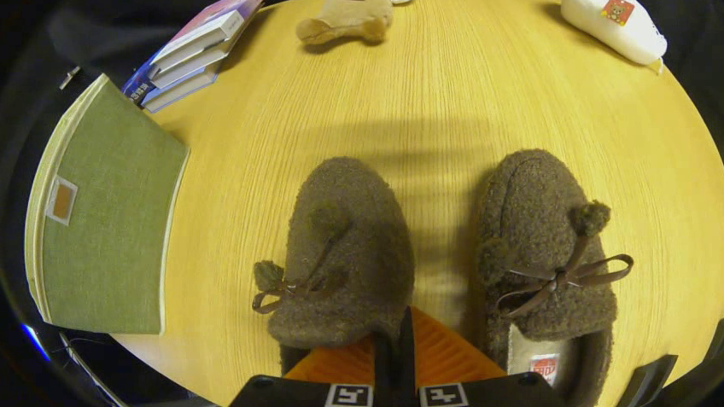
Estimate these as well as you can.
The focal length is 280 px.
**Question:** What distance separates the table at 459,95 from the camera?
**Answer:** I'd say 23.8 cm.

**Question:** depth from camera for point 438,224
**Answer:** Estimated at 20.1 cm.

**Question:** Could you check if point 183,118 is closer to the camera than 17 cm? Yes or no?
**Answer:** No

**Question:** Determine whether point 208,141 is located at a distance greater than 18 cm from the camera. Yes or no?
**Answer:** Yes

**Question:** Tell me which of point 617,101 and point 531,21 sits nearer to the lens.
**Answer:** Point 617,101 is in front.

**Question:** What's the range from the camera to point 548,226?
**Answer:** Around 12.0 cm.

